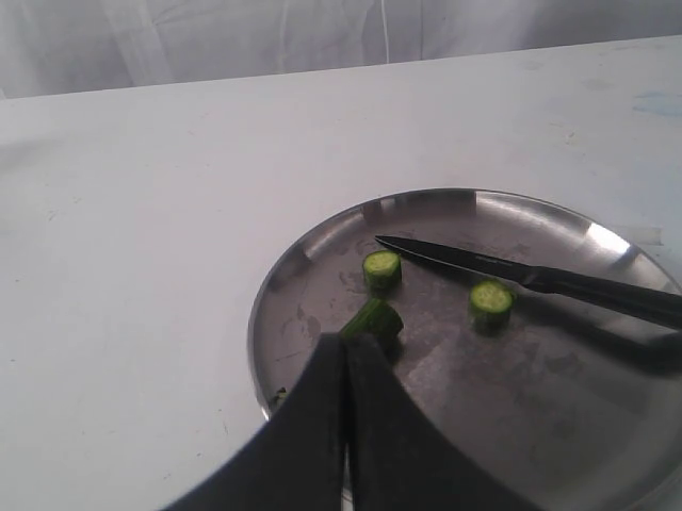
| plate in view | true |
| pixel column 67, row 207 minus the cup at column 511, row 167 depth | cup not found |
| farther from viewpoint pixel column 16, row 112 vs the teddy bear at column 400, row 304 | not in this picture |
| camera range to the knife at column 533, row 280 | 32.9 cm |
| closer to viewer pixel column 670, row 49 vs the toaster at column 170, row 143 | no toaster in view |
